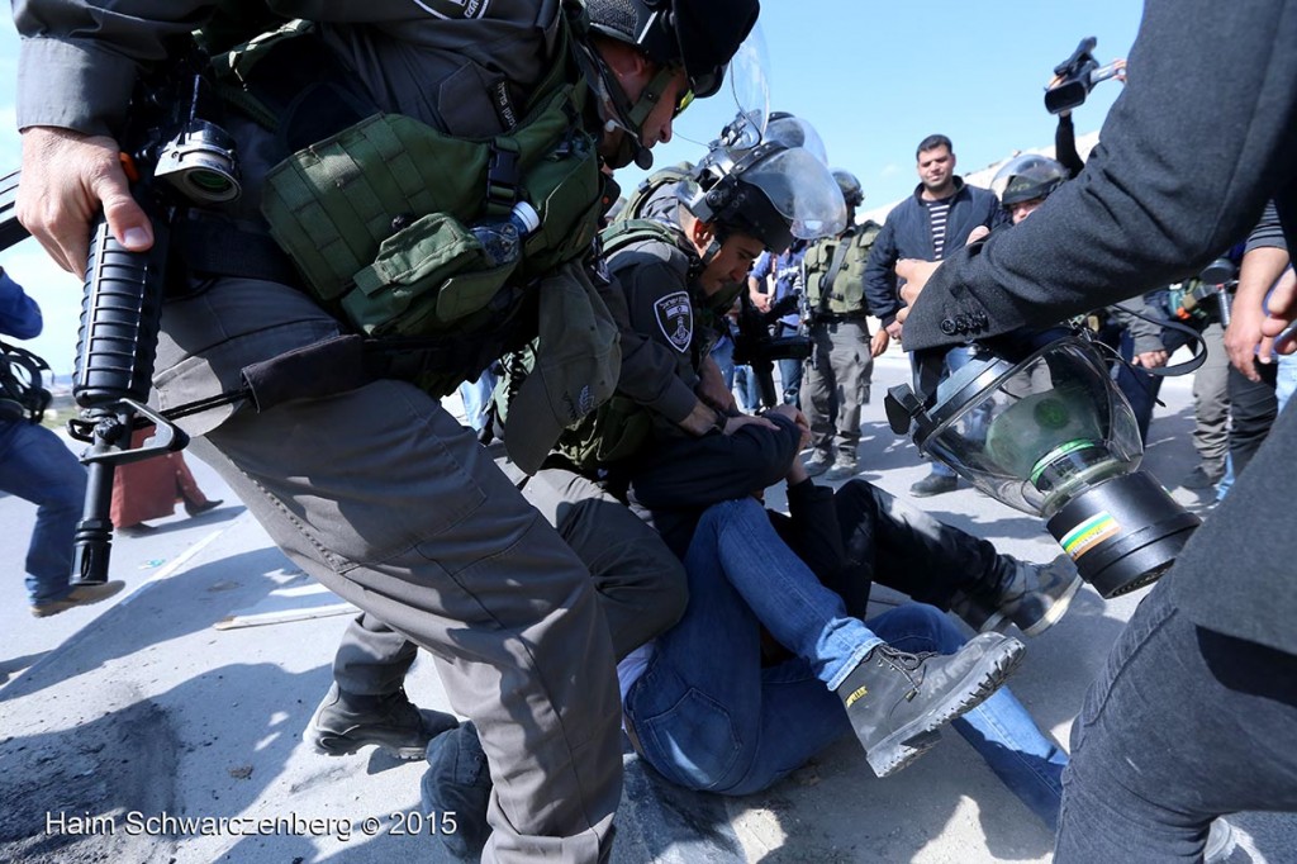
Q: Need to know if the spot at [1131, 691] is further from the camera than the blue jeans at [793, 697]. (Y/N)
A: N
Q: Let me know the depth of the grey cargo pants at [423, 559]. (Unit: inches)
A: 38.9 in
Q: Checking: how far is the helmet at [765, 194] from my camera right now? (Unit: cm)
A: 188.2 cm
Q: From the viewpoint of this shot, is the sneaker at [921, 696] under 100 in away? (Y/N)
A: Y
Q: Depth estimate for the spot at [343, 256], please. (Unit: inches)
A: 39.2 in
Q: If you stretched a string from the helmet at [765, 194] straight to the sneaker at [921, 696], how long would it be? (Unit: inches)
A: 44.1 in
